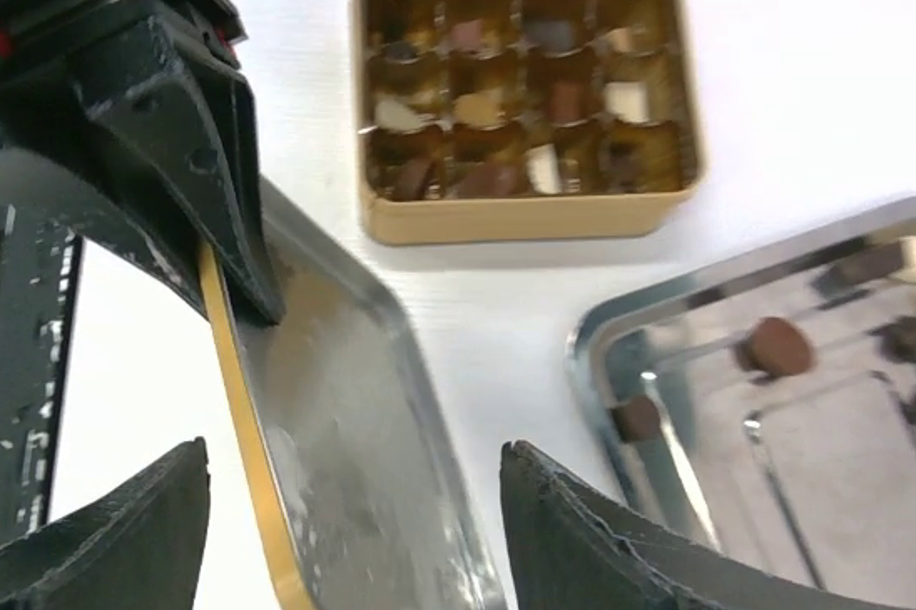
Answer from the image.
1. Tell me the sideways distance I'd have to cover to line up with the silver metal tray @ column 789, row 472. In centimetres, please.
right by 24.0 cm
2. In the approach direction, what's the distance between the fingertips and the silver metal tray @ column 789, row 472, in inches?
5.0 in
